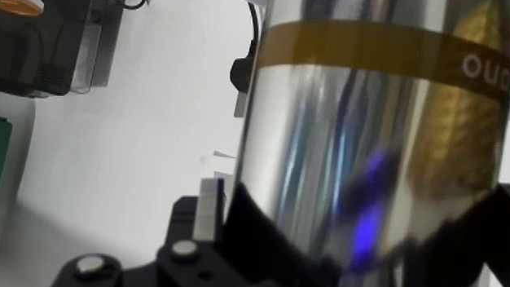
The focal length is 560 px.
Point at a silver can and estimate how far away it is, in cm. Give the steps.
Pixel: (375, 124)
Edge pixels: (252, 88), (504, 132)
Size in the image = √((504 − 252)² + (132 − 88)²) = 256 px
Actual size ≈ 6.5 cm
Distance = focal length × actual size ÷ size in the image = 560 × 6.5 ÷ 256 = 14.2 cm
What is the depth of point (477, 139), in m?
0.134
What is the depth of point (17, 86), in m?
1.085
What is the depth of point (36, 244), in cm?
134.6
